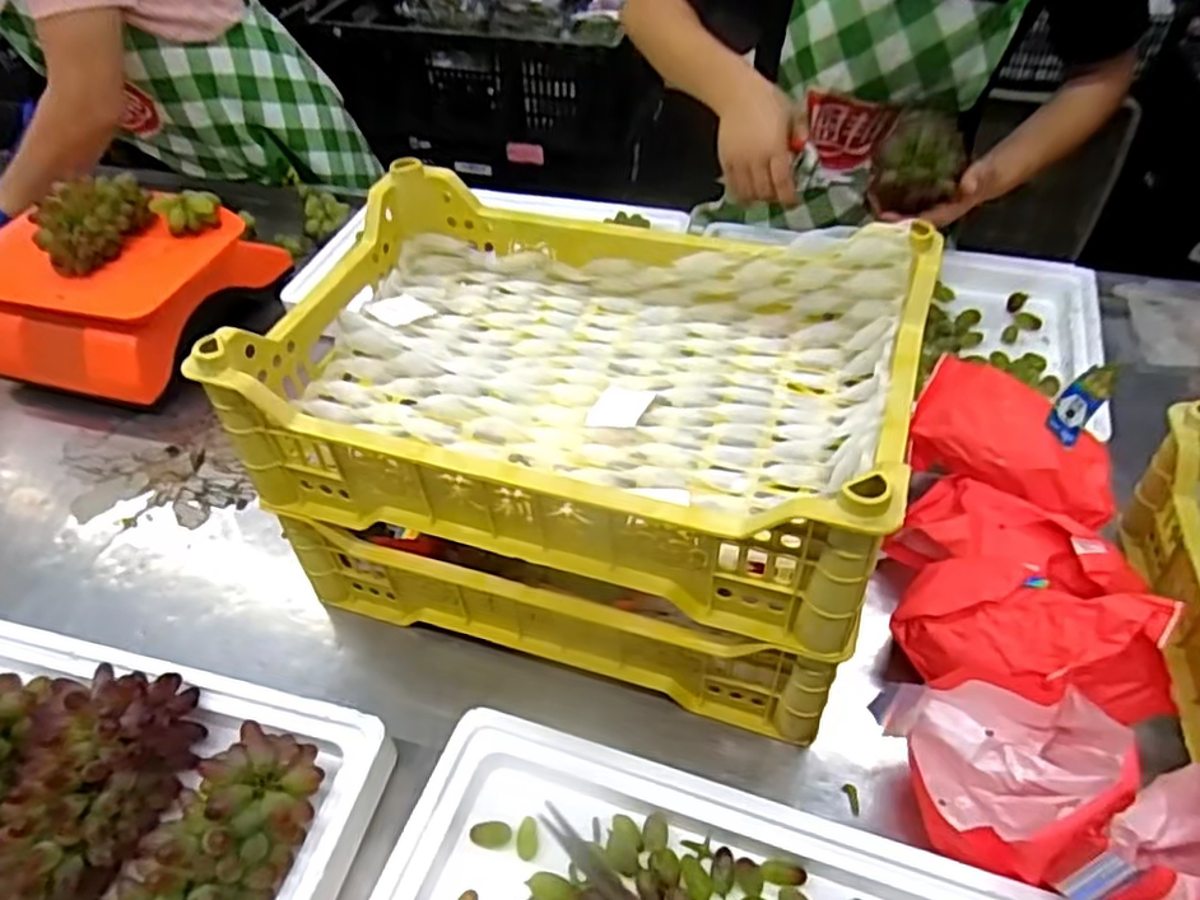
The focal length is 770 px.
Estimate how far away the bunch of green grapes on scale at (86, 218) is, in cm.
85.4
